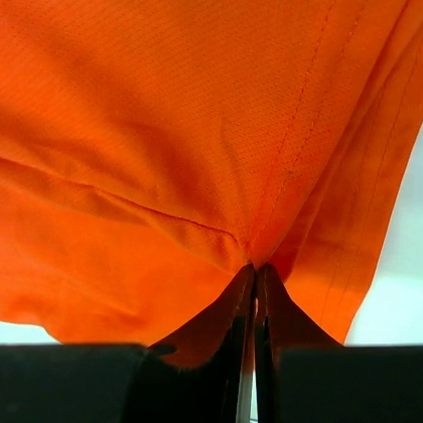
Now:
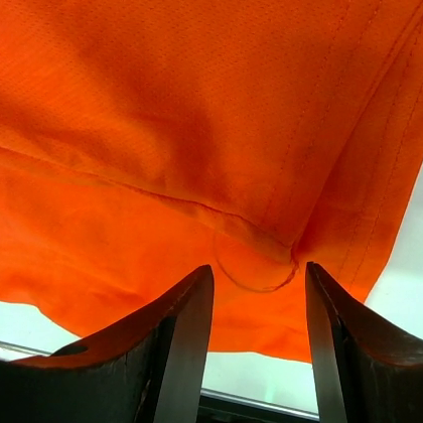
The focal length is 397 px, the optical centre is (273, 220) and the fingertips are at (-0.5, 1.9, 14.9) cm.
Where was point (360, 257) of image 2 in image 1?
[344, 284]
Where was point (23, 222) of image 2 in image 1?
[31, 249]
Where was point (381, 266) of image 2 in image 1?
[363, 292]
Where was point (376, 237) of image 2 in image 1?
[358, 266]
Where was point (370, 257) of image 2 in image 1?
[353, 284]
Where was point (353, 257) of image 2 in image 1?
[337, 284]
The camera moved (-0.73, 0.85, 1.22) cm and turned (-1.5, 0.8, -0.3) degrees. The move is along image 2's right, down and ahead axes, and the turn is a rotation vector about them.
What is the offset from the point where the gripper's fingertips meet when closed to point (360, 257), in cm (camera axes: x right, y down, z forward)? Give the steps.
Match in image 1: (344, 284)
Lens distortion: small
Corrected for the turn = (344, 284) rotated by (1.5, -0.8, 0.3) degrees = (338, 274)
Disparity in x = 338 - 360 = -22 px
Pixels from centre = 338 - 273 = 65 px
Depth = (focal length × move right - pixels from centre × move ahead) / disparity = (397 × (-0.73) - 65 × 1.22) / (-22) = (-289.81 - 79.3) / (-22) = -369.11 / (-22) = 16.8 cm
Right of the camera = (x - centre x) × depth / focal length = (360 - 273) × 16.8 / 397 = 3.7 cm
Down from the camera = (y - centre y) × depth / focal length = (257 - 220) × 16.8 / 397 = 1.6 cm
From the fingertips = (right, down, depth) - fingertips = (3.7, 1.6, 16.8) - (-0.5, 1.9, 14.9) = (4.2, -0.3, 1.9) cm
Would closing now pinch that exact spot? maybe
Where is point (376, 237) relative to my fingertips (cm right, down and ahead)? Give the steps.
Match in image 1: (358, 266)
Lens distortion: small
Corrected for the turn = (358, 266) rotated by (1.5, -0.8, 0.3) degrees = (352, 256)
Disparity in x = 352 - 376 = -24 px
Pixels from centre = 352 - 273 = 79 px
Depth = (focal length × move right - pixels from centre × move ahead) / disparity = (397 × (-0.73) - 79 × 1.22) / (-24) = (-289.81 - 96.38) / (-24) = -386.19 / (-24) = 16.1 cm
Right of the camera = (x - centre x) × depth / focal length = (376 - 273) × 16.1 / 397 = 4.2 cm
Down from the camera = (y - centre y) × depth / focal length = (237 - 220) × 16.1 / 397 = 0.7 cm
From the fingertips = (right, down, depth) - fingertips = (4.2, 0.7, 16.1) - (-0.5, 1.9, 14.9) = (4.7, -1.2, 1.2) cm
Would closing now pinch that exact spot? no
